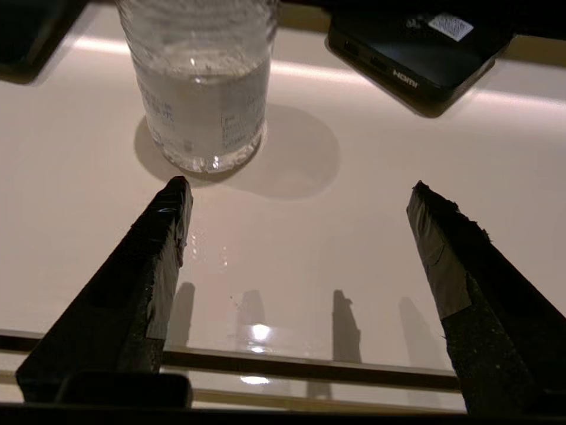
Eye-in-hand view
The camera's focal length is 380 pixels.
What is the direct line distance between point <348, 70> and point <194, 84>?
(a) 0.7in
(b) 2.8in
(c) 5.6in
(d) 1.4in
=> c
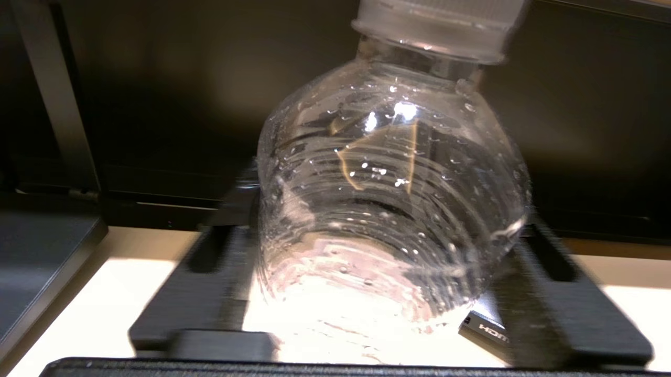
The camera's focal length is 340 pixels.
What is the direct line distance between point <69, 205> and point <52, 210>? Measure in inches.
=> 0.4in
